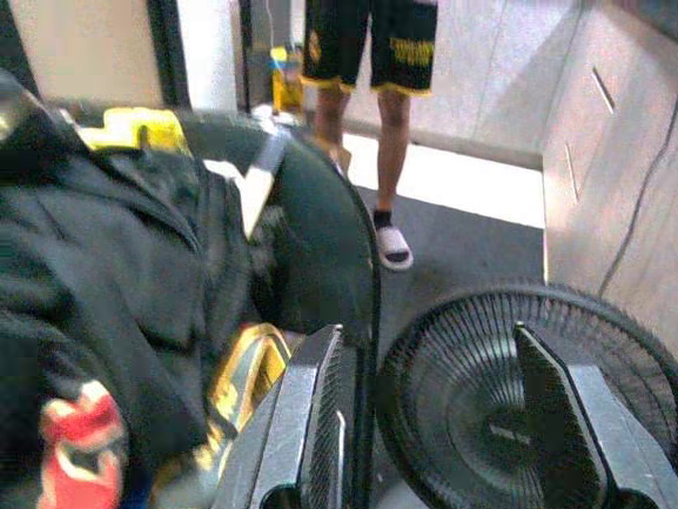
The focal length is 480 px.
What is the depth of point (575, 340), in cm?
47.2
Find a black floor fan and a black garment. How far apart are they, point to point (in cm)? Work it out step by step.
Black floor fan: pixel (452, 417), depth ≈ 54.3 cm
Black garment: pixel (403, 24), depth ≈ 115.3 cm
Difference in the image plane ≈ 77.5 cm
Depth difference = 115.3 - 54.3 = 61.0 cm
Distance = √(difference in the image plane² + depth difference²) = √(77.5² + 61.0²) = 98.6 cm
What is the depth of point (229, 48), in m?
1.185
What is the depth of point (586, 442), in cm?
7.3
